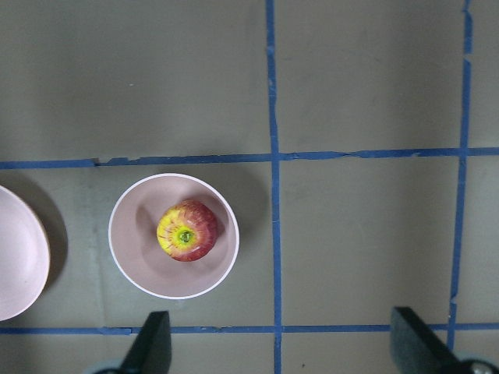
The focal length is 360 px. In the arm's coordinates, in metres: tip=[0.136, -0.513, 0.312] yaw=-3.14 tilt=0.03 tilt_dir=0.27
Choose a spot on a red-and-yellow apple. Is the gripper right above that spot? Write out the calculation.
Red-and-yellow apple: at (188, 230)
Going straight down, the gripper lands at: (268, 207)
Offset right in the image ≈ -0.094 m
Offset up in the image ≈ -0.017 m
Image right, in the arm's axes = (cos(yaw), sin(yaw)) = (cos(-3.14), sin(-3.14)) = (-1.000, -0.002)
Image up, in the arm's axes = (-sin(yaw), cos(yaw)) = (0.002, -1.000)
Move = offset right × image right + offset up × image up = -0.094 × (-1.000, -0.002) + (-0.017) × (0.002, -1.000) = (0.094, 0.017) m
Target = tip + move = (0.136, -0.513) + (0.094, 0.017) = (0.230, -0.496) m
Length of the move = √(0.094² + 0.017²) = 0.096 m
Lined up (within 0.02 m)? 0.096 ≥ 0.02, so no
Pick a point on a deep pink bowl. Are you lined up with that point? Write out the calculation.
Deep pink bowl: at (132, 256)
Going straight down, the gripper lands at: (268, 207)
Offset right in the image ≈ -0.167 m
Offset up in the image ≈ -0.053 m
Image right, in the arm's axes = (cos(yaw), sin(yaw)) = (cos(-3.14), sin(-3.14)) = (-1.000, -0.002)
Image up, in the arm's axes = (-sin(yaw), cos(yaw)) = (0.002, -1.000)
Move = offset right × image right + offset up × image up = -0.167 × (-1.000, -0.002) + (-0.053) × (0.002, -1.000) = (0.167, 0.053) m
Target = tip + move = (0.136, -0.513) + (0.167, 0.053) = (0.303, -0.460) m
Length of the move = √(0.167² + 0.053²) = 0.175 m
Lined up (within 0.02 m)? 0.175 ≥ 0.02, so no
